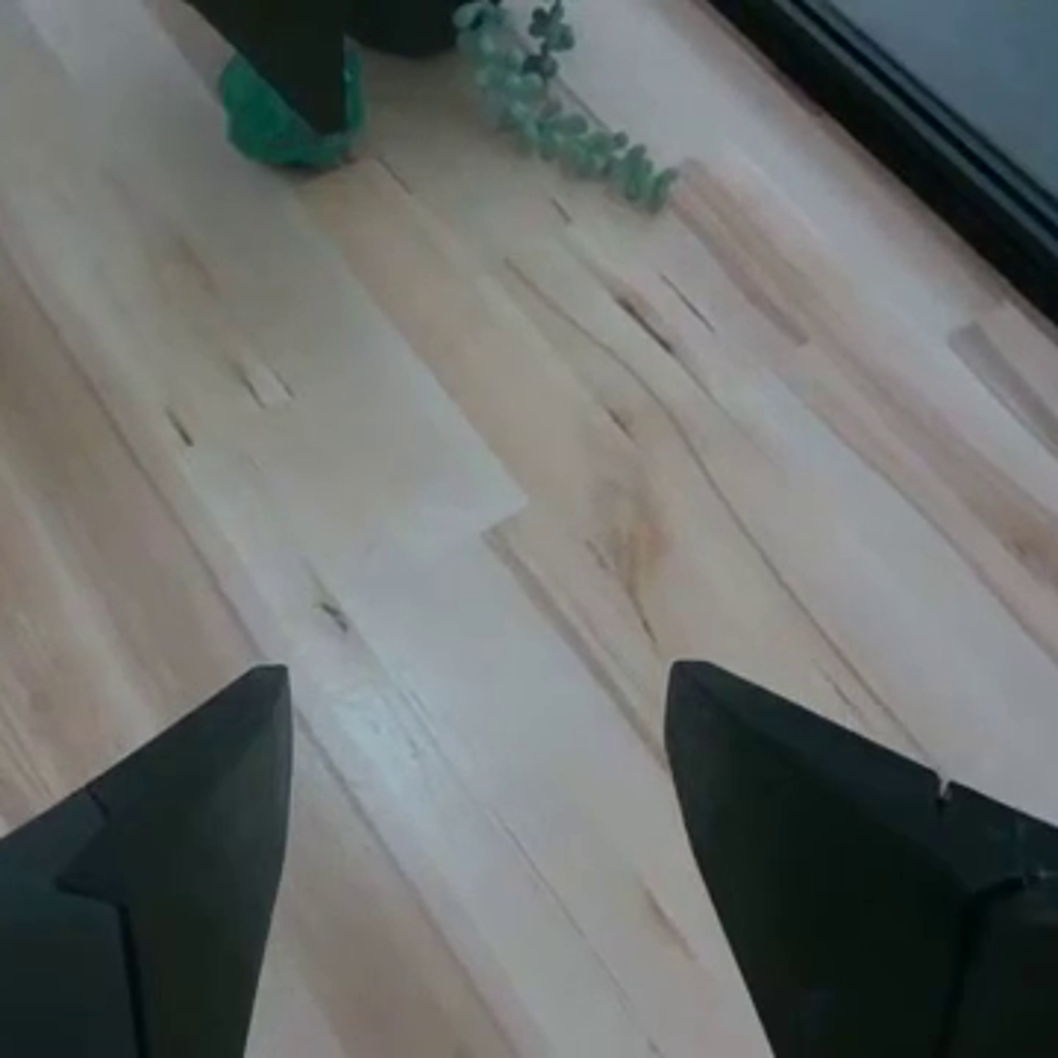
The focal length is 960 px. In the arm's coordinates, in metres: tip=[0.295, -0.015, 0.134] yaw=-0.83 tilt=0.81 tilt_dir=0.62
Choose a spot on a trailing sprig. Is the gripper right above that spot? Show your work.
Trailing sprig: at (595, 151)
Spot straight below the gripper: (357, 857)
Offset right in the picture: about 0.086 m
Offset up in the picture: about 0.257 m
Picture right, in the arm's axes = (cos(yaw), sin(yaw)) = (cos(-0.83), sin(-0.83)) = (0.675, -0.738)
Picture up, in the arm's axes = (-sin(yaw), cos(yaw)) = (0.738, 0.675)
Move = offset right * picture right + offset up * picture up = 0.086 * (0.675, -0.738) + 0.257 * (0.738, 0.675) = (0.248, 0.110) m
Target = tip + move = (0.295, -0.015) + (0.248, 0.110) = (0.543, 0.095) m
Length of the move = sqrt(0.248^2 + 0.110^2) = 0.271 m
Lined up (within 0.02 m)? 0.271 >= 0.02, so no
